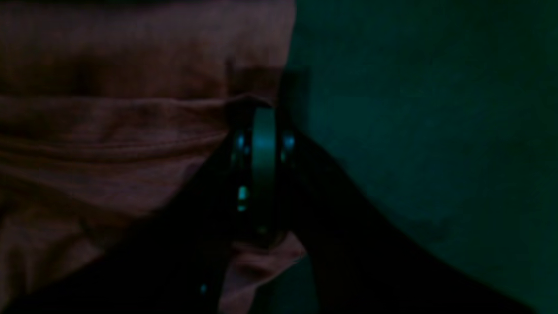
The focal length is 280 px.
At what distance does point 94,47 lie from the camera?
114 mm

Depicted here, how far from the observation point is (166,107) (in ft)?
0.39

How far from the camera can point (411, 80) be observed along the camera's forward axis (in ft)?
0.41

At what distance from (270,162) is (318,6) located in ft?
0.24

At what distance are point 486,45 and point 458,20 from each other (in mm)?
17

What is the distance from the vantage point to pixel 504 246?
0.15 metres

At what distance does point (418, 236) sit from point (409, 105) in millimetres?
72

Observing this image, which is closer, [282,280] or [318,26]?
[318,26]

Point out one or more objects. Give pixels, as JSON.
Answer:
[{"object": "T-shirt", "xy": [94, 136]}]

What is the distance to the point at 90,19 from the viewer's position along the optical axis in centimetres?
11.4

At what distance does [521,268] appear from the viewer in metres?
0.16

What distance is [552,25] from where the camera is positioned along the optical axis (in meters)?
0.12

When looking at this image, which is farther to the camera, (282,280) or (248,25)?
(282,280)

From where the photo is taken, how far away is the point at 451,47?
120 mm

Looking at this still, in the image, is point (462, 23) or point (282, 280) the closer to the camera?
point (462, 23)

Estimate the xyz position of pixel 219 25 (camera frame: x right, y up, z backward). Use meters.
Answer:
(-0.025, 0.055, -0.115)

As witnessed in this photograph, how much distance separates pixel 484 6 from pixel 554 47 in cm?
3.6

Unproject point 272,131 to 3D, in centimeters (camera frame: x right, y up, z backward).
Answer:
(-0.2, 0.8, -9.0)
